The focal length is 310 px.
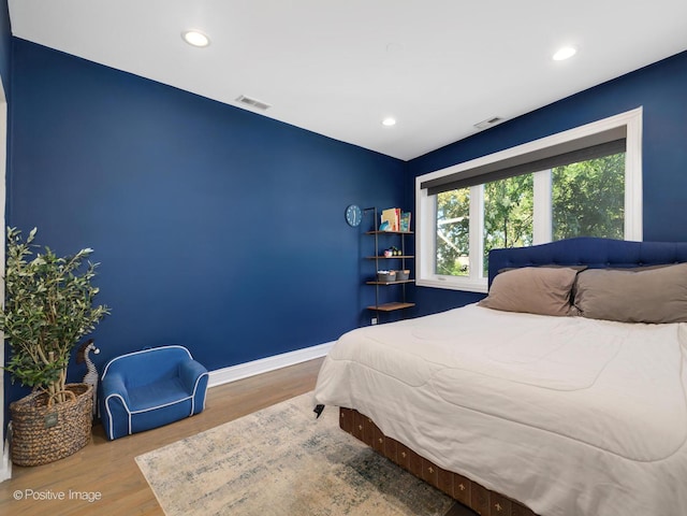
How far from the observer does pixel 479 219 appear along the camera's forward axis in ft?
12.5

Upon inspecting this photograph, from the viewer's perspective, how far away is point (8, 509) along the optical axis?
1460mm

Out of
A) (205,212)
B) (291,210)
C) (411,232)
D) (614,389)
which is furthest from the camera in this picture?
(411,232)

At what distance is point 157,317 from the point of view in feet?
8.46

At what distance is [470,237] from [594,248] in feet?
4.37

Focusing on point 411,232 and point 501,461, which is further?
point 411,232

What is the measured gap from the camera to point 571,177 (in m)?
3.03

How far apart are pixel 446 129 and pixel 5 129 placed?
359 centimetres

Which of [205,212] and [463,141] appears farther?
[463,141]

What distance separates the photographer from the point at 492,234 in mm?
3689

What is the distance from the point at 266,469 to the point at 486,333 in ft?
4.73

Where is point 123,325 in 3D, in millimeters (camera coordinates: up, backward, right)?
(-519, -2424, -1698)

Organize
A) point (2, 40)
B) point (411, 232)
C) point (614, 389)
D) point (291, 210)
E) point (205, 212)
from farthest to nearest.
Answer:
point (411, 232) → point (291, 210) → point (205, 212) → point (2, 40) → point (614, 389)

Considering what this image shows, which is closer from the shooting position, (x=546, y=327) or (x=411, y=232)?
(x=546, y=327)

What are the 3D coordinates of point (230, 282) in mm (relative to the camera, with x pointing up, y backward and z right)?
(-231, -3002, -1085)

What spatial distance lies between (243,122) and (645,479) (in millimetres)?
3444

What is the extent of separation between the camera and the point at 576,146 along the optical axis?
2844 millimetres

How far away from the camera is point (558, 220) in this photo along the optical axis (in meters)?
3.12

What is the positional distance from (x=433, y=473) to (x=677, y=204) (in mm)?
2656

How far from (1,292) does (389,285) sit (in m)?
3.71

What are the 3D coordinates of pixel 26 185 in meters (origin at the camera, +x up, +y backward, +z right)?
(0.48, -2.09, -2.12)

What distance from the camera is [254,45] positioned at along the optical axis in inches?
84.4

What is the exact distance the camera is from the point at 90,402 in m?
2.02
